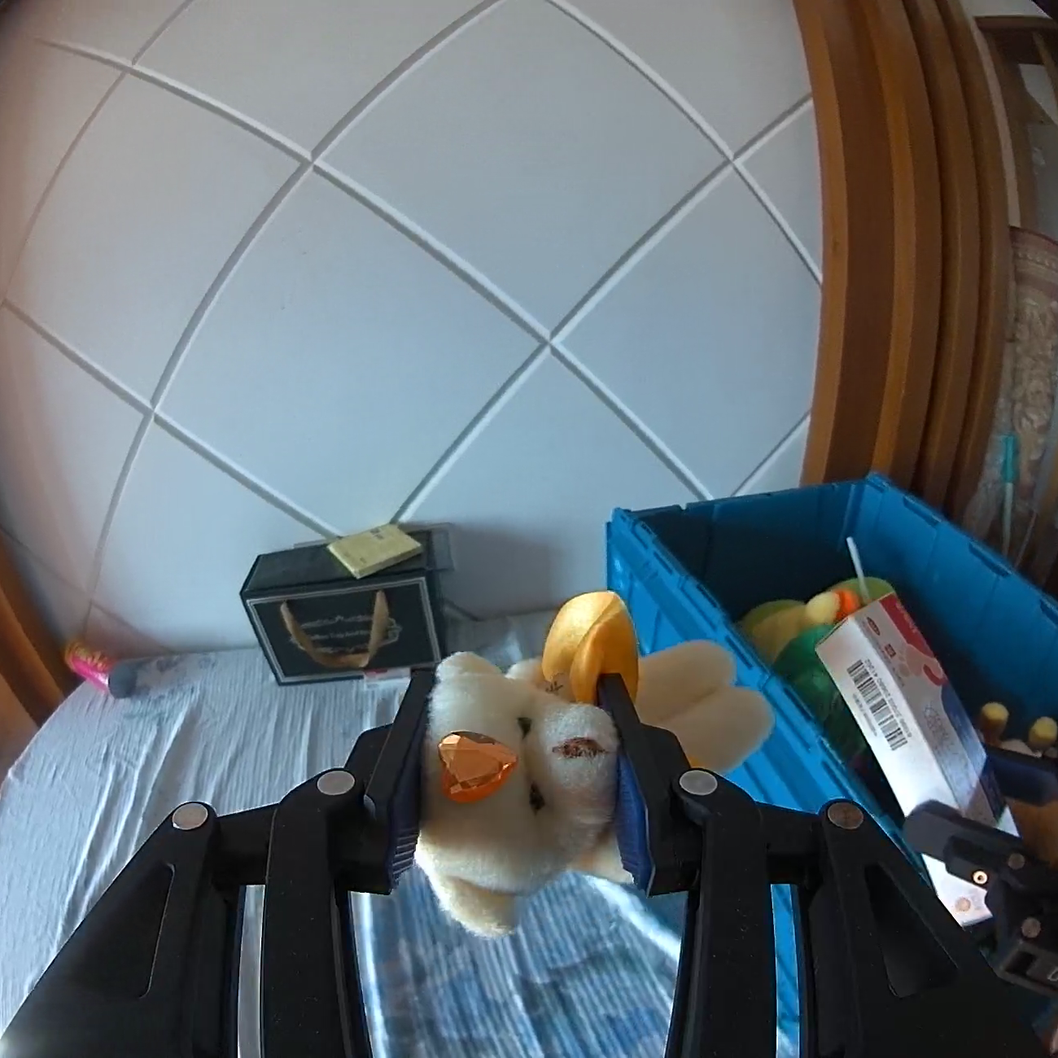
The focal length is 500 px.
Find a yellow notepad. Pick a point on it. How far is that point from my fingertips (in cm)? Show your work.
Where the fingertips would meet: pixel (519, 687), depth ≈ 13.1 cm
Yellow notepad: pixel (374, 549), depth ≈ 67.9 cm
Ahead = object depth - fingertip depth = 67.9 - 13.1 = 54.8 cm
Right of the fingertips ≈ -20.2 cm
Down from the fingertips ≈ -4.4 cm
Total distance = √(ahead² + right² + down²) = √(54.8² + (-20.2)² + (-4.4)²) = 58.6 cm
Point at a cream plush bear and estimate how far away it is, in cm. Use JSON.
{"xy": [520, 781], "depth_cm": 9.2}
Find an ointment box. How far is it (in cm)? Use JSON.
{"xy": [903, 717], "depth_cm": 12.6}
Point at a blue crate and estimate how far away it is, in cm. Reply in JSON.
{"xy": [658, 587], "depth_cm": 40.9}
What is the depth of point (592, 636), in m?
0.118
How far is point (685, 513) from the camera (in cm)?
51.8
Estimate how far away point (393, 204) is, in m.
0.520
